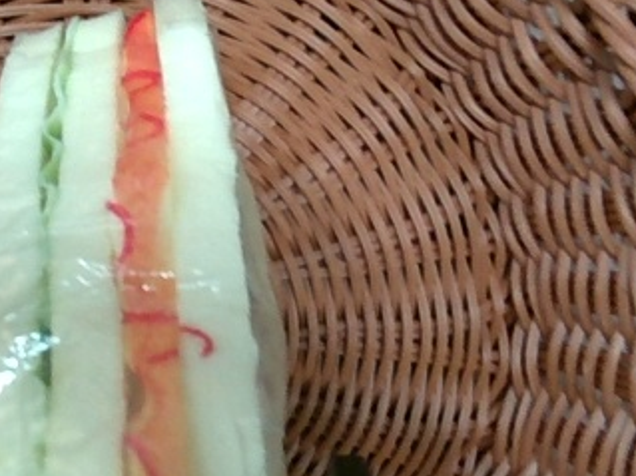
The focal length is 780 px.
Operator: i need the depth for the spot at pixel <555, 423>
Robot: 202 millimeters.
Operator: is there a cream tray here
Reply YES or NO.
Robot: NO.
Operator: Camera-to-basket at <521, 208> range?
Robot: 204 millimeters.
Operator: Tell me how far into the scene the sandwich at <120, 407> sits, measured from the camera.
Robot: 117 millimeters.
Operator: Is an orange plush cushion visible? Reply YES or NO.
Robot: NO.
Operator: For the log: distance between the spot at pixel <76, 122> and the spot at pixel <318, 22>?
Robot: 81 millimeters.
